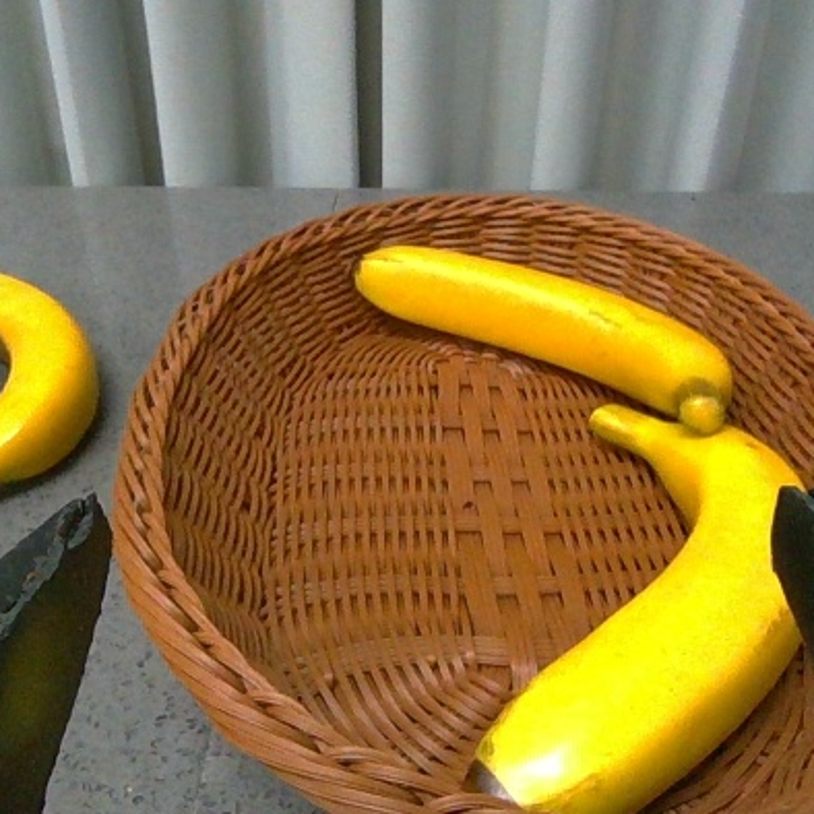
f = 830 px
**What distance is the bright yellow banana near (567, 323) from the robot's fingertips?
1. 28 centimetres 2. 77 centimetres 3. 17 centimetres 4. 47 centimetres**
1. 28 centimetres

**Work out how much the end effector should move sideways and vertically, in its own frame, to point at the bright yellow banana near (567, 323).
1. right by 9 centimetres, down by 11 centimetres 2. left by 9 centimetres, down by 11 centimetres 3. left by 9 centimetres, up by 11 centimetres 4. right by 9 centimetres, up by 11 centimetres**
1. right by 9 centimetres, down by 11 centimetres

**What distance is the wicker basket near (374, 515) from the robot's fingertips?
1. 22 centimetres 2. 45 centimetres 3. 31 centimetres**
1. 22 centimetres

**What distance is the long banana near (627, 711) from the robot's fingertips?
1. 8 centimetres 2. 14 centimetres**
2. 14 centimetres

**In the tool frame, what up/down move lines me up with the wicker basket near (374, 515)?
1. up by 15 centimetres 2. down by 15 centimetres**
2. down by 15 centimetres

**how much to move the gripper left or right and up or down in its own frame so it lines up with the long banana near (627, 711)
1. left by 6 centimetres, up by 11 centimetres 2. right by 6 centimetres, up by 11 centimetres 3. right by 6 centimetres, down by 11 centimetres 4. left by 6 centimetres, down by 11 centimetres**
3. right by 6 centimetres, down by 11 centimetres

